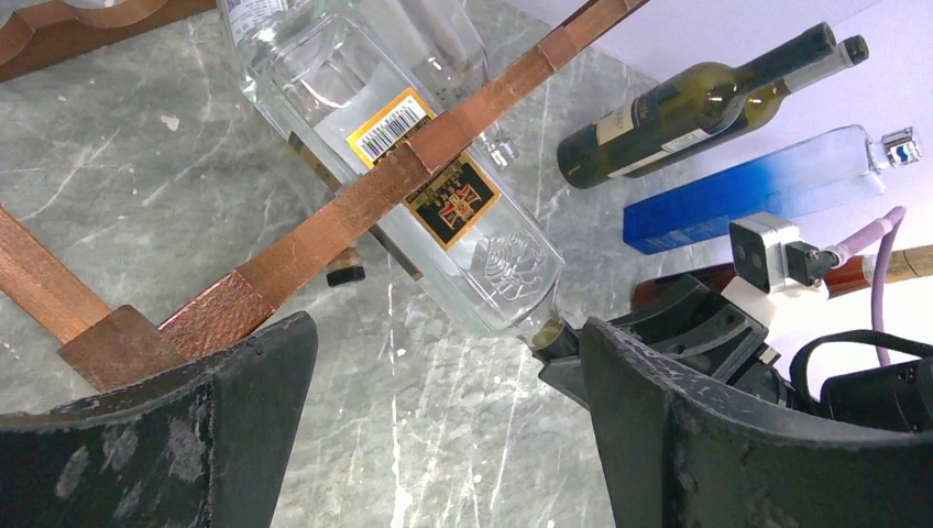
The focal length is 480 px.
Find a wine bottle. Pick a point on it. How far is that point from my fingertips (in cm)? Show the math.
Where the fingertips would meet: at (445, 323), depth ≈ 14.9 cm
Wine bottle: at (688, 109), depth ≈ 47.6 cm
Forward = object depth - fingertip depth = 47.6 - 14.9 = 32.7 cm
Right of the fingertips ≈ 23.1 cm
Down from the fingertips ≈ -17.6 cm
Total distance = √(forward² + right² + down²) = √(32.7² + 23.1² + (-17.6)²) = 43.7 cm
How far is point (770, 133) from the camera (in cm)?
78.6
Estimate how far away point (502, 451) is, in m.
0.469
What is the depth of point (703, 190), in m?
0.583
